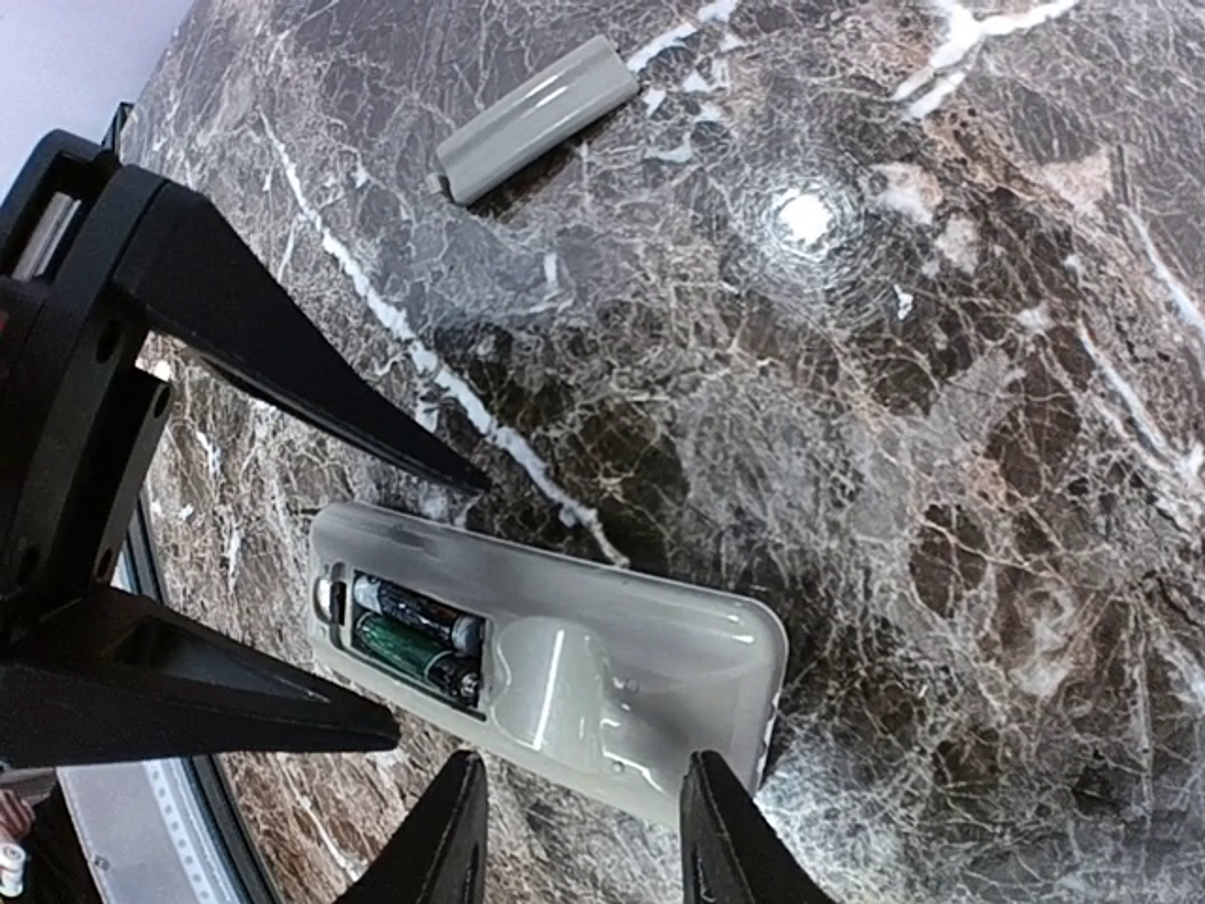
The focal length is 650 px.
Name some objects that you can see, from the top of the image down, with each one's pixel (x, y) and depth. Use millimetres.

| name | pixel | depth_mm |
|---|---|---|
| gray plastic case | [592, 80] | 142 |
| black battery | [460, 631] | 132 |
| green battery | [424, 660] | 136 |
| gray plastic case | [603, 682] | 108 |

